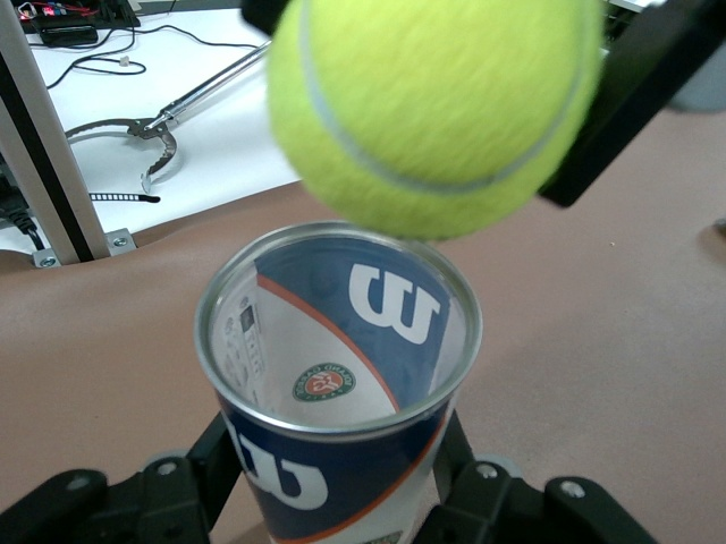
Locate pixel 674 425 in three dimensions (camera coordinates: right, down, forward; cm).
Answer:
(24.2, 11.7, 34.3)

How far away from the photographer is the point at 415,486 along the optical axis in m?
0.13

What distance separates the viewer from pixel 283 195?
19.38 inches

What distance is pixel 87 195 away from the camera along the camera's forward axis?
0.35 metres

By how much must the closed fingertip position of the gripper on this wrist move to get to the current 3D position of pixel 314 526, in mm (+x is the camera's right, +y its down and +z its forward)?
(-5, 12, -35)

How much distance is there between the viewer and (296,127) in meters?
0.08

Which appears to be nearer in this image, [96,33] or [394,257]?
[394,257]

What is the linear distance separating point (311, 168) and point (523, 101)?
0.04 metres

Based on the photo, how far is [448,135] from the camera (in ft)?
0.25

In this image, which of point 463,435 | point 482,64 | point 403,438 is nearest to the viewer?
point 482,64

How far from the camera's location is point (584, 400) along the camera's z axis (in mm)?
351

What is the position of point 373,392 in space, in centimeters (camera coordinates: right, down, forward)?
(0.3, 4.5, 16.9)

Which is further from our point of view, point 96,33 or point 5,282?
point 96,33

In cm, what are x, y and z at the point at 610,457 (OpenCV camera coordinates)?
(17.9, 13.2, 31.9)

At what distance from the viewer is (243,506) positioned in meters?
0.27

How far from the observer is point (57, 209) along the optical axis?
1.127 feet

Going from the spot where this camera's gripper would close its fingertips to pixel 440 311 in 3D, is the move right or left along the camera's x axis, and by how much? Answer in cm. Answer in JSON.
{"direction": "right", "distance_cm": 3.3}

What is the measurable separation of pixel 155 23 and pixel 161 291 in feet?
2.38

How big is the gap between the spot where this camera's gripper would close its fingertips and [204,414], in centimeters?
17.8

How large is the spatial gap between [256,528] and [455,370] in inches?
8.32

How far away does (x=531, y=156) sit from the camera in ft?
0.27

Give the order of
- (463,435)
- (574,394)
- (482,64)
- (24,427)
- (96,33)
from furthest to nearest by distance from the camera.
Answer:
(96,33) → (574,394) → (24,427) → (463,435) → (482,64)

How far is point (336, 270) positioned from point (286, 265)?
0.02 metres

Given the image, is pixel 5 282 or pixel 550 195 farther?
pixel 5 282

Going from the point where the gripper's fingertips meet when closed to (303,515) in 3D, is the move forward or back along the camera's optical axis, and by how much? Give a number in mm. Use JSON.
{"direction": "back", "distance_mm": 38}

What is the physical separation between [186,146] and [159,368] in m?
0.34

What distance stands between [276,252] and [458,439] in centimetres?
8.0
